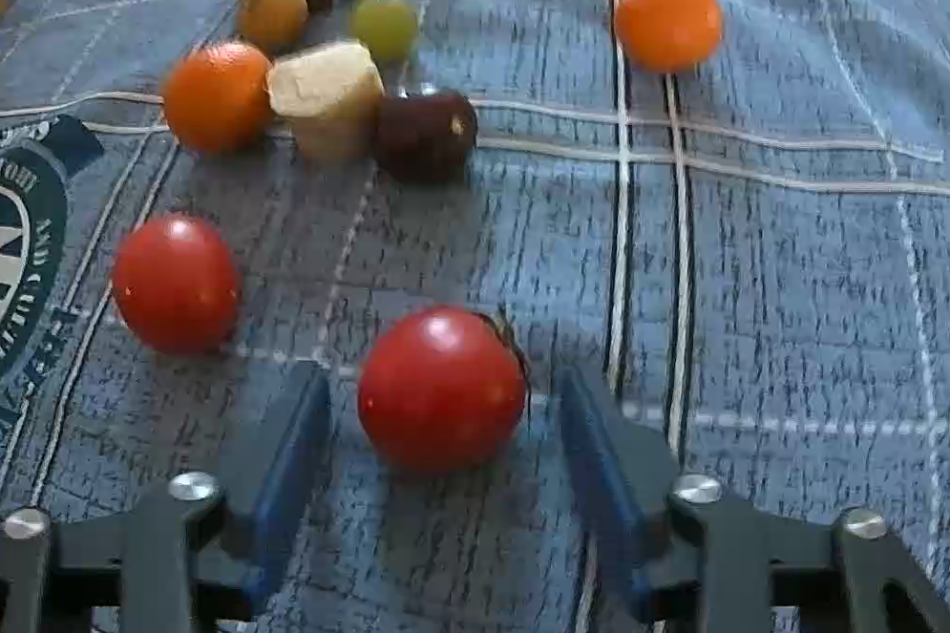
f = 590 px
To pick up the round red tomato, how wide is it across? In cm, please.
3.3 cm
Please tell me whether the blue plaid cloth or the round red tomato is farther from the camera.
The blue plaid cloth
